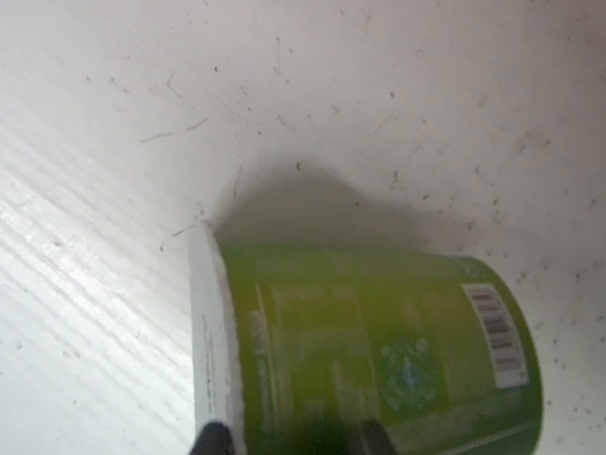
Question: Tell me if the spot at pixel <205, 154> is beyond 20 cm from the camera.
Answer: no

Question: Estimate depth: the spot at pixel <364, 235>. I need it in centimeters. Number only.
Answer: 15.9

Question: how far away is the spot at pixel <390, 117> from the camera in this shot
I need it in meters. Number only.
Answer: 0.152

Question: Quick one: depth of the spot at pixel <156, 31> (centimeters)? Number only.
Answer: 13.8

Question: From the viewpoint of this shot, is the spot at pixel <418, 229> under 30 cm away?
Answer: yes

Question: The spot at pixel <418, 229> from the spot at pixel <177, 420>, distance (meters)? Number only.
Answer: 0.085

